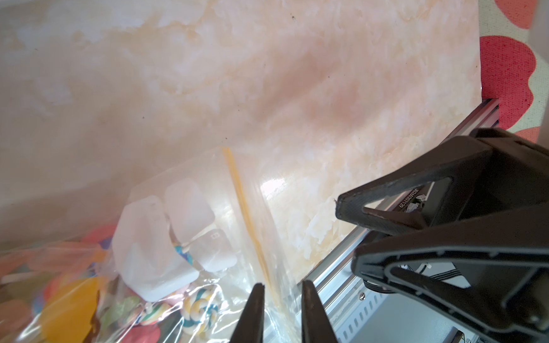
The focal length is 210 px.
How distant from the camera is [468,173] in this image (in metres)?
0.108

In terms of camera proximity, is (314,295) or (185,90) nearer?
(314,295)

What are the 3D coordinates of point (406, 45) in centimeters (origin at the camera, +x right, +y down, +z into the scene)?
(16.2, -14.4, 25.6)

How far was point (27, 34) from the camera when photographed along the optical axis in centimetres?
11.5

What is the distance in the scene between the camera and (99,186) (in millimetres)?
139

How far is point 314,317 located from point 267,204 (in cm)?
13.0

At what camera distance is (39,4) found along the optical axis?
115 millimetres

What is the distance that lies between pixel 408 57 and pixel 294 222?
9.40 inches

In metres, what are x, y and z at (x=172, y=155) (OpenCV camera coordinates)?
(-0.074, -0.011, 0.156)

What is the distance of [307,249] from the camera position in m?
0.232

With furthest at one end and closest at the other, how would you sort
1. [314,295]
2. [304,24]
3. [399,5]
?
[399,5], [304,24], [314,295]

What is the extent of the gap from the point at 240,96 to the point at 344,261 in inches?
8.57

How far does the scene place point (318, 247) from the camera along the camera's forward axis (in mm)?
239

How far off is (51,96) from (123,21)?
58mm

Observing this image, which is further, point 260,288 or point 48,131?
point 48,131

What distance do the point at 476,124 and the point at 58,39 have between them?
554 millimetres

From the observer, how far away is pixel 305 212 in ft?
0.730

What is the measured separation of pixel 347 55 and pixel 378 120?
8.3 centimetres

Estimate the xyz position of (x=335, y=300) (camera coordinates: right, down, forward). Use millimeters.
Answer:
(77, 152, 265)

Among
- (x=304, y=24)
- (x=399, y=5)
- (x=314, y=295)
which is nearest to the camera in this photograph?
(x=314, y=295)

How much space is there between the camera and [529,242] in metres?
0.073

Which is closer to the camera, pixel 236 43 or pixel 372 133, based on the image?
pixel 236 43

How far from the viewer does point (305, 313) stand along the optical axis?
75mm
